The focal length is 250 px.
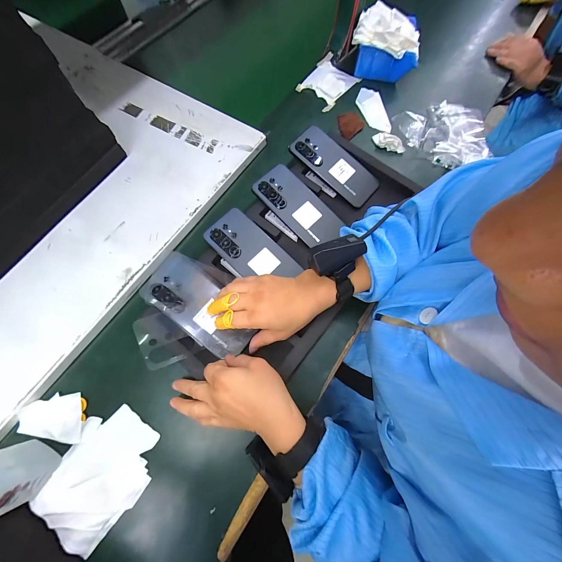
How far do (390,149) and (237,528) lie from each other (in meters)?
0.687

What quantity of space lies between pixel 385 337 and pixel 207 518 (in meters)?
0.448

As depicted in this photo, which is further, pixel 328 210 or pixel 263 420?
pixel 328 210

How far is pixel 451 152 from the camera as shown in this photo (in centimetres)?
52.6

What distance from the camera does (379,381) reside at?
258 mm

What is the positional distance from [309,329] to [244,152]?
0.357 metres

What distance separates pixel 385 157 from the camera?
0.528 metres

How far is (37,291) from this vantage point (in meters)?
0.400

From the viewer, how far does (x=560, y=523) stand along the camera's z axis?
12.7 cm

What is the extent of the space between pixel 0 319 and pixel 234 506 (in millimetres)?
498

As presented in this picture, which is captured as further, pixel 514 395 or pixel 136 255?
pixel 136 255

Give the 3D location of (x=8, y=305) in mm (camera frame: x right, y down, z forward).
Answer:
(-421, 38, 389)

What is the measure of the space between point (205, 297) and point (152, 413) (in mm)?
179

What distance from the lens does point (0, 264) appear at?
39.3cm

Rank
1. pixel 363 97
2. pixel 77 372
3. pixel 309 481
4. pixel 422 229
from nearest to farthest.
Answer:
pixel 309 481 < pixel 422 229 < pixel 77 372 < pixel 363 97

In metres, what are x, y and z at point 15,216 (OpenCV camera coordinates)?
(-0.402, -0.098, 0.381)

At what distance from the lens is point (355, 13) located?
0.616 meters

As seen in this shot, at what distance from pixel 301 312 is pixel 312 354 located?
8.1cm

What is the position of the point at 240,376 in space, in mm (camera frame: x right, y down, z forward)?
(-47, 112, 295)

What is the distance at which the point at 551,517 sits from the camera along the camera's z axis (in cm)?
13.0

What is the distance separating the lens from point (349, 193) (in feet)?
1.515

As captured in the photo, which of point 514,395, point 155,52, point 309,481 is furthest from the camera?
point 155,52
